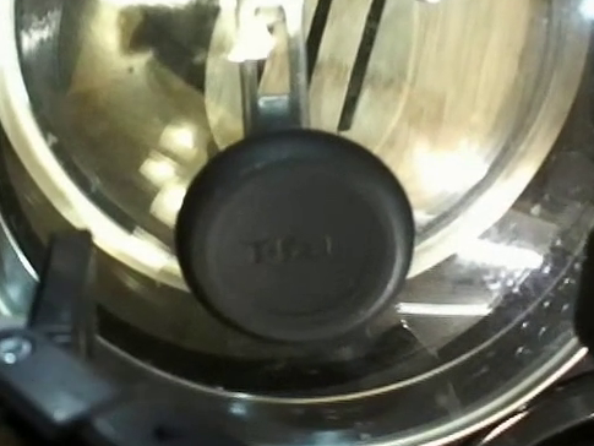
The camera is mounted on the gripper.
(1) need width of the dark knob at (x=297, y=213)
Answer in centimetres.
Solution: In reality, the dark knob at (x=297, y=213) is 5.2 cm wide.
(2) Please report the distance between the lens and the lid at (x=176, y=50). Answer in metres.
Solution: The range from the camera to the lid at (x=176, y=50) is 0.272 m.
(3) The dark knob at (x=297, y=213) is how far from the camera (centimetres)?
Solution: The dark knob at (x=297, y=213) has a depth from the camera of 19.4 cm.
